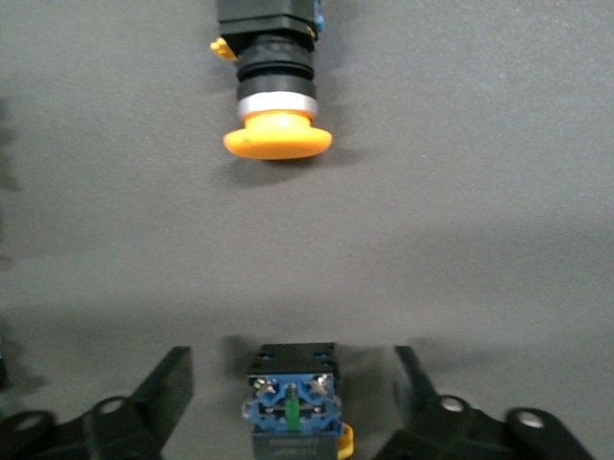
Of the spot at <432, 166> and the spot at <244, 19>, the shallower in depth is the spot at <244, 19>.
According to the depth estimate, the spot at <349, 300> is 16 cm from the camera.
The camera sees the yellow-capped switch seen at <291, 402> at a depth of 14 cm.
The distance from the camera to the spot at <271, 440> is 14 cm.
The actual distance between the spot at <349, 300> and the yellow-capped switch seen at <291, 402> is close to 5 cm.
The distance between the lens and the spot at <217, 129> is 16 cm.
